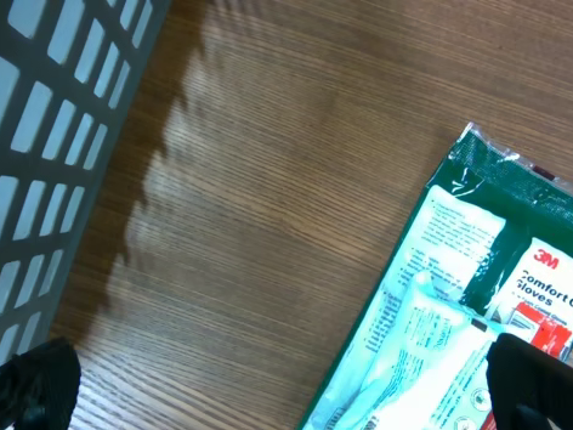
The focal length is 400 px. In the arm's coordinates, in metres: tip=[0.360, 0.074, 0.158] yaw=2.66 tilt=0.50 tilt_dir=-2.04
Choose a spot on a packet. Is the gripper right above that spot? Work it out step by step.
Packet: pixel (518, 244)
Spot straight below the gripper: (283, 280)
Gap right in the image ≈ 0.152 m
Gap up in the image ≈ 0.025 m
Image right, in the arm's axes = (cos(yaw), sin(yaw)) = (cos(2.66), sin(2.66)) = (-0.886, 0.463)
Image up, in the arm's axes = (-sin(yaw), cos(yaw)) = (-0.463, -0.886)
Move = gap right × image right + gap up × image up = 0.152 × (-0.886, 0.463) + 0.025 × (-0.463, -0.886) = (-0.146, 0.048) m
Target = tip + move = (0.360, 0.074) + (-0.146, 0.048) = (0.214, 0.122) m
Distance to move = √((-0.146)² + 0.048²) = 0.154 m
Lined up (within 0.02 m)? 0.154 ≥ 0.02, so no
